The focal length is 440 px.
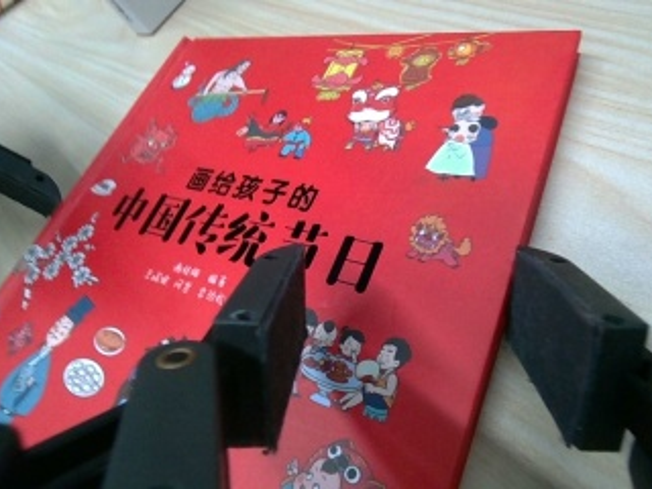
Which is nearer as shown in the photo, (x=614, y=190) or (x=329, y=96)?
(x=614, y=190)

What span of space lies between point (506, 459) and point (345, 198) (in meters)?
0.076

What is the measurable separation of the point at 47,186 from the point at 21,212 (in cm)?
4.2

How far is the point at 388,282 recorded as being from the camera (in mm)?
102

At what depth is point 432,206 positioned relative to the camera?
109 mm

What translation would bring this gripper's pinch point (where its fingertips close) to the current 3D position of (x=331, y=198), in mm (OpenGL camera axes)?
(-17, 20, -16)

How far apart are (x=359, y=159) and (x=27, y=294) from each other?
132 millimetres

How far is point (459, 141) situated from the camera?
0.385ft

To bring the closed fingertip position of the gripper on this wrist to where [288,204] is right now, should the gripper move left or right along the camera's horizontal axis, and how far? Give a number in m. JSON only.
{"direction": "left", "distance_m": 0.030}

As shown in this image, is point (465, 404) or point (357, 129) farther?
point (357, 129)

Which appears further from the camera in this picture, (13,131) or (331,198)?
(13,131)

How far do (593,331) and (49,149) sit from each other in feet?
0.849

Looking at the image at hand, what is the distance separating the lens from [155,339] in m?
0.125

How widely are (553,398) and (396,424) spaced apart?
3.1 centimetres

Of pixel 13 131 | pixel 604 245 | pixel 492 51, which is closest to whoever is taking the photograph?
pixel 604 245

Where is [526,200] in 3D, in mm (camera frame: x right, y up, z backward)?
(46, 10, -98)

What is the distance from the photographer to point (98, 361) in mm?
131

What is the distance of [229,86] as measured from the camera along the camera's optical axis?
18.5 centimetres

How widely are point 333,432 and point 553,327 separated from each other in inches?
1.90

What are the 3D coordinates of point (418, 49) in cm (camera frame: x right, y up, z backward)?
(3.2, 6.7, -15.0)

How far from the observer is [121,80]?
9.61 inches

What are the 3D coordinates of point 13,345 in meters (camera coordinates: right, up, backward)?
(-0.106, -0.034, -0.160)

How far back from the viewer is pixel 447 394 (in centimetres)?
8.7

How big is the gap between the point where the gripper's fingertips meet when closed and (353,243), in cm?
1.3

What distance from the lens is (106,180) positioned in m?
0.186

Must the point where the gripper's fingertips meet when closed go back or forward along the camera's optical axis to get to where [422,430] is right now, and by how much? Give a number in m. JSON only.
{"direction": "back", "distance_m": 0.026}

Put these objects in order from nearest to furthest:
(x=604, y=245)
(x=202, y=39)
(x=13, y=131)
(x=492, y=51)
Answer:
1. (x=604, y=245)
2. (x=492, y=51)
3. (x=202, y=39)
4. (x=13, y=131)
